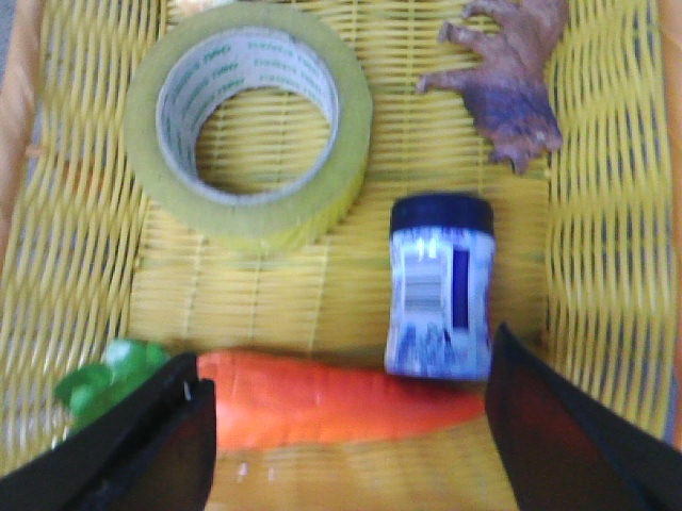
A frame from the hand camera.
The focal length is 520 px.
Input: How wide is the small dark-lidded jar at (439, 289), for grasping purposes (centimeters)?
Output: 4.3 cm
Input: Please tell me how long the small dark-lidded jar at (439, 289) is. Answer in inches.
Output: 3.1 in
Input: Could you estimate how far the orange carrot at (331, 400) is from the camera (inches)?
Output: 8.9 in
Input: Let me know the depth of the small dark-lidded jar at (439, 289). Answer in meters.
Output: 0.224 m
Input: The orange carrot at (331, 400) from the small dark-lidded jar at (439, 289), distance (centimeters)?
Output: 6.7 cm
